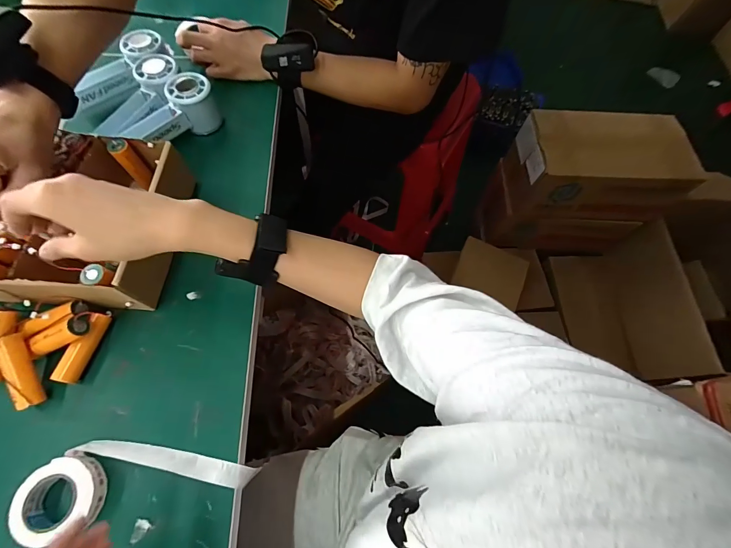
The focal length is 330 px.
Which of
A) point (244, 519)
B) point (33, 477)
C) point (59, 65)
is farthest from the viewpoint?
point (244, 519)

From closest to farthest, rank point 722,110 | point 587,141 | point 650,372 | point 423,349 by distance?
point 423,349
point 587,141
point 650,372
point 722,110

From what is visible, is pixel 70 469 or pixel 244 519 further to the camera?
pixel 244 519

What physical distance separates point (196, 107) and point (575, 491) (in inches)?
21.46

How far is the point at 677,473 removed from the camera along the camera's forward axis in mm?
113

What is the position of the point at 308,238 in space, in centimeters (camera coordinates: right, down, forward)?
(-5.1, -3.2, 29.9)

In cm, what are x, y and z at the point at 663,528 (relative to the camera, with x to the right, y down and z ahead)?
(9.6, 8.2, 10.7)

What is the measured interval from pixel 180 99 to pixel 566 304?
1177 mm

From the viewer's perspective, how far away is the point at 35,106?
0.325 m

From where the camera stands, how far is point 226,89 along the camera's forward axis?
0.531 metres

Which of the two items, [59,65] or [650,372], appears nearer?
[59,65]

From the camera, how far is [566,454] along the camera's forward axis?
0.441ft

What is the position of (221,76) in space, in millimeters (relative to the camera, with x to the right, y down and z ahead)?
(-225, -309, 520)

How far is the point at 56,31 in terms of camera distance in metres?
0.329

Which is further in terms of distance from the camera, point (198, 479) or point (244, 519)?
point (244, 519)

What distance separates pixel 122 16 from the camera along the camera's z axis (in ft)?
1.225

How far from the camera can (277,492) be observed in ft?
1.610

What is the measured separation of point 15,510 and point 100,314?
175mm

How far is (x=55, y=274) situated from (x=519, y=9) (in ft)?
6.227

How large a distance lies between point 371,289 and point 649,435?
20.6cm

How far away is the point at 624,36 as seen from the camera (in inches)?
47.62

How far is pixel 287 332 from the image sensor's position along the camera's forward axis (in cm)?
92.1

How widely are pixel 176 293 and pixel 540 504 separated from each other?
39.1 centimetres
